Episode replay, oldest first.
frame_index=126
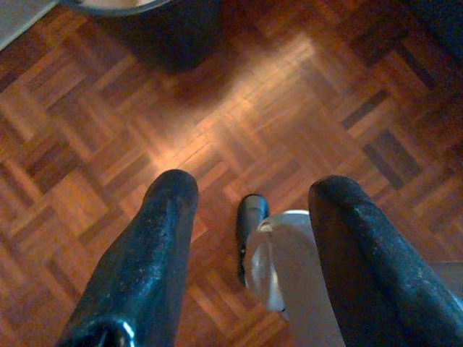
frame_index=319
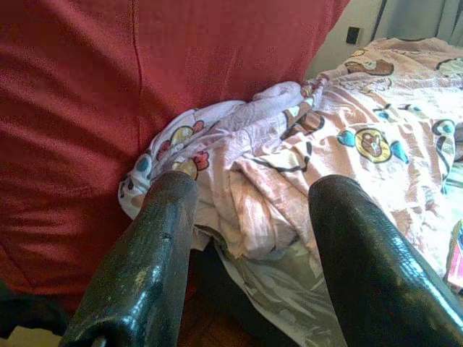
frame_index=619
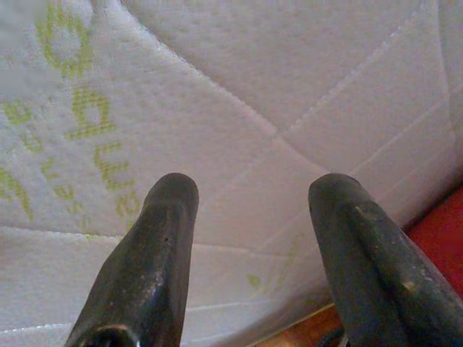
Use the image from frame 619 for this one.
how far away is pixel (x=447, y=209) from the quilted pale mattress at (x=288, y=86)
390 millimeters.

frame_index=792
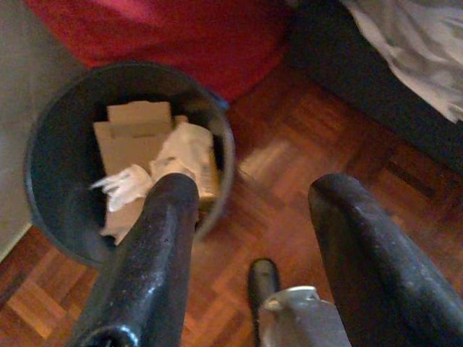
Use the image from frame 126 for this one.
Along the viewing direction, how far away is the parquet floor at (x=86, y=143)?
682 millimeters.

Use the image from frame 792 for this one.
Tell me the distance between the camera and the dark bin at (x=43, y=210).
422 millimeters.

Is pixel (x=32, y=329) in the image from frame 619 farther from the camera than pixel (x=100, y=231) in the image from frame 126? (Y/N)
N.

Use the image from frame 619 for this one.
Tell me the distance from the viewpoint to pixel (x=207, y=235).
216 millimeters.

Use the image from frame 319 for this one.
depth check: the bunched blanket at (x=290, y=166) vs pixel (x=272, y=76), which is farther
Pixel (x=272, y=76).

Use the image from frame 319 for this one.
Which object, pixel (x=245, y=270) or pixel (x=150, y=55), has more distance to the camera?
Pixel (x=245, y=270).

